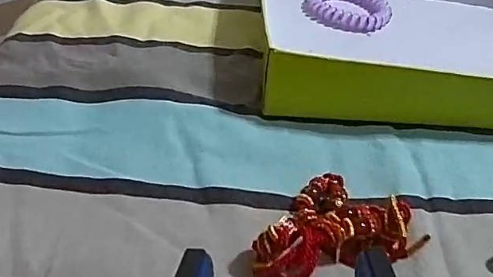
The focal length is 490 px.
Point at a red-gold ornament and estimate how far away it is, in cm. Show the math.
Position in the image: (333, 240)
Endpoints: (251, 247), (408, 204)
Size in the image = sqrt((408 - 251)^2 + (247 - 204)^2) = 163 px
Physical size: about 5.8 cm
Depth = focal length * physical size / size in the image = 490 * 5.8 / 163 = 17.4 cm
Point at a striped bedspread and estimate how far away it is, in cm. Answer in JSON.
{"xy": [97, 145], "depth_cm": 20.0}
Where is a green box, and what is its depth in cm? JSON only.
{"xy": [448, 105], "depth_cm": 22.4}
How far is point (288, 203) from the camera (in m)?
0.19
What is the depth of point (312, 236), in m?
0.17
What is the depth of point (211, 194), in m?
0.19
